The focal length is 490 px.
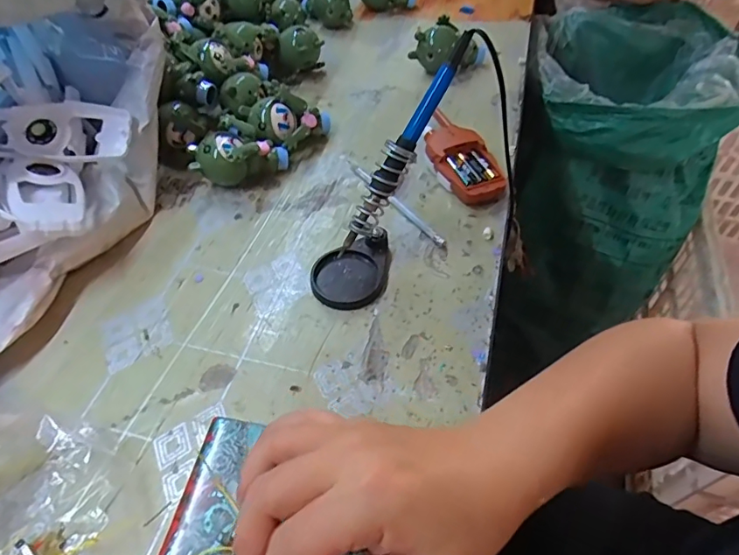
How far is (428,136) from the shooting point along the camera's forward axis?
0.571 meters

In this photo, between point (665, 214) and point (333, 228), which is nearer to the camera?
point (333, 228)

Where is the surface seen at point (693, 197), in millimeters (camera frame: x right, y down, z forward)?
(582, -143, 884)

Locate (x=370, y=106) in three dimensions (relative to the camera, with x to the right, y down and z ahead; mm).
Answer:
(1, -229, 659)

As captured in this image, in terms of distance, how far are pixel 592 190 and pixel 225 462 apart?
743mm

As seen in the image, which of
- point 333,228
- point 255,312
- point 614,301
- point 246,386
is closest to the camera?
point 246,386

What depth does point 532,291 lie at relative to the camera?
0.879 m

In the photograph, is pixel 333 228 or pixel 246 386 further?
pixel 333 228

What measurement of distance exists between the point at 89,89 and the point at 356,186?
1.044 ft

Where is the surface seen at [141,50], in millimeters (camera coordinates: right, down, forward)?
(-221, -220, 479)

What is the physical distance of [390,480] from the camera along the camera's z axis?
187 millimetres

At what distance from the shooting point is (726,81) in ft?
2.388

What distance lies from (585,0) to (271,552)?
1.069 meters

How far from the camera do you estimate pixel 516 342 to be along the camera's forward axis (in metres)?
0.952

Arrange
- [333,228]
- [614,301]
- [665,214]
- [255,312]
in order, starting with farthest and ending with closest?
[614,301] > [665,214] > [333,228] > [255,312]

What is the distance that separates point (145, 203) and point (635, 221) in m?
0.736

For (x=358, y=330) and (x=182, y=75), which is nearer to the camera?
(x=358, y=330)

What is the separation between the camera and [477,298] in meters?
0.451

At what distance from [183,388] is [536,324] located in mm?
700

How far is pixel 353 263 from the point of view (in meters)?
0.477

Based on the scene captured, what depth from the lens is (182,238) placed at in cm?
50.7

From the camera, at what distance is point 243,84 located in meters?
0.581

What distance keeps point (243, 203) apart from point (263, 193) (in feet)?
0.082
